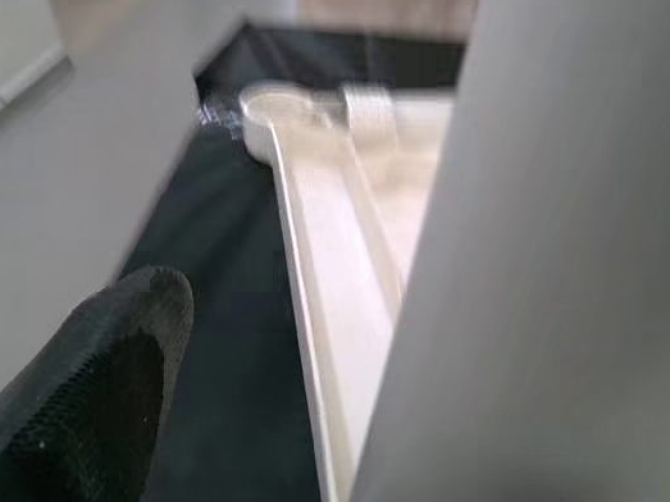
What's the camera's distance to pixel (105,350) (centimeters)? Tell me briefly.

The depth of pixel (105,350) is 6.6 cm.

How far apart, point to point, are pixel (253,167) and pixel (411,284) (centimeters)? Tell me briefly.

The straight-line distance between pixel (253,167) and pixel (411,284) is 33.4 cm.

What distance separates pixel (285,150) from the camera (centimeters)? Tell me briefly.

The distance between the lens and pixel (285,150) is 33.6 cm.

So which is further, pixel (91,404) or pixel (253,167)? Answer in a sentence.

When pixel (91,404) and pixel (253,167) are compared by camera distance, the farther is pixel (253,167).

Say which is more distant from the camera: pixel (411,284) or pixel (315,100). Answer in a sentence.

Of pixel (411,284) and pixel (315,100), the one sitting further away is pixel (315,100).

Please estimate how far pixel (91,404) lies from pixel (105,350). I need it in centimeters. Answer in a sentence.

Taking depth into account, pixel (91,404) and pixel (105,350) are 0.7 cm apart.

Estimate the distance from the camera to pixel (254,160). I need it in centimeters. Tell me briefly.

The picture puts pixel (254,160) at a depth of 37.8 cm.

